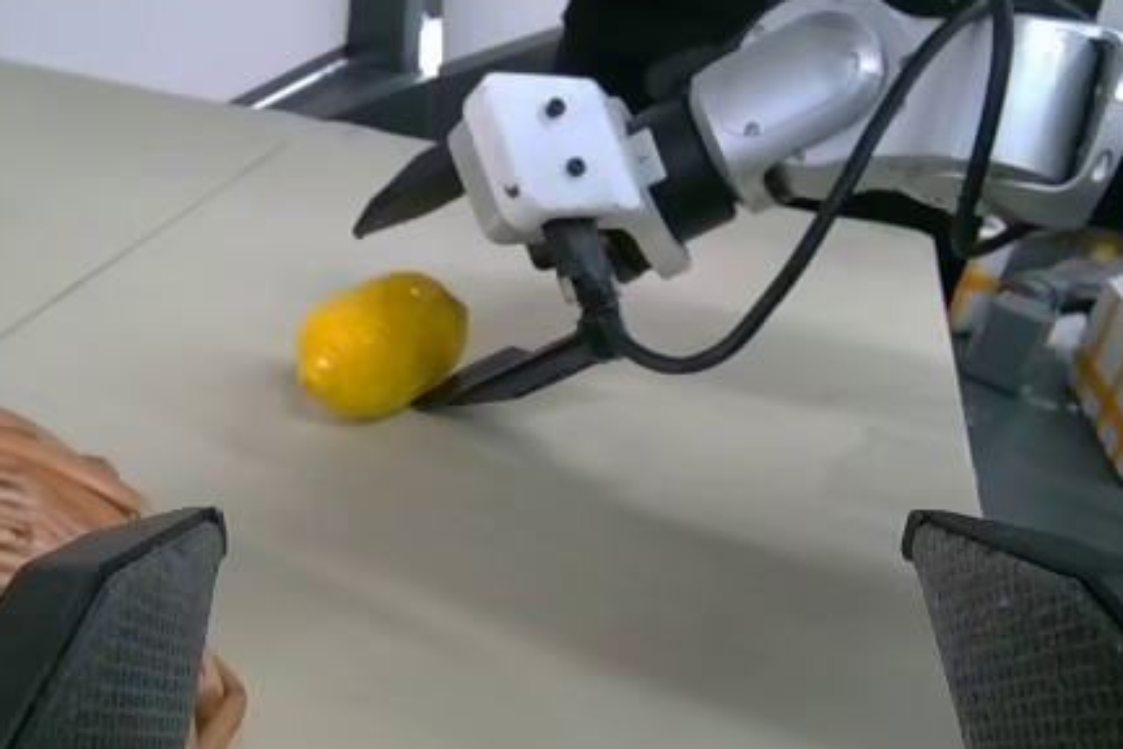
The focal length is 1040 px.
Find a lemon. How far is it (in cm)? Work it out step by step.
Position in the image: (383, 347)
Edge pixels: (300, 386), (463, 305)
Span in pixels = √((463 - 300)² + (386 - 305)²) = 182 px
True span ≈ 6.9 cm
Depth = focal length · true span / span in pixels = 1040 · 6.9 / 182 = 39.4 cm
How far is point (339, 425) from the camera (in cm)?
38.2
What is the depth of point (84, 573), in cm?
7.6
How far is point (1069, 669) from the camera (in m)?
0.076
